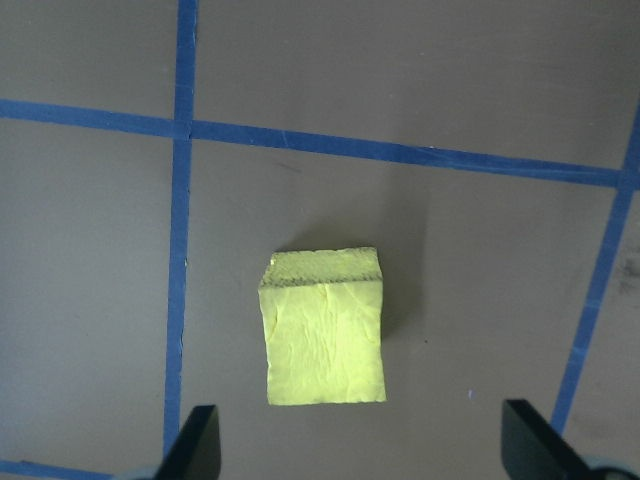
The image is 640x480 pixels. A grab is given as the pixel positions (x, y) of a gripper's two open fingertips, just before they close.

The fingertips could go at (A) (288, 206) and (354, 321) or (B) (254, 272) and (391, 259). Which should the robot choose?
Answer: B

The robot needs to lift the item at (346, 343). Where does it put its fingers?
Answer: [[253, 323], [397, 314]]

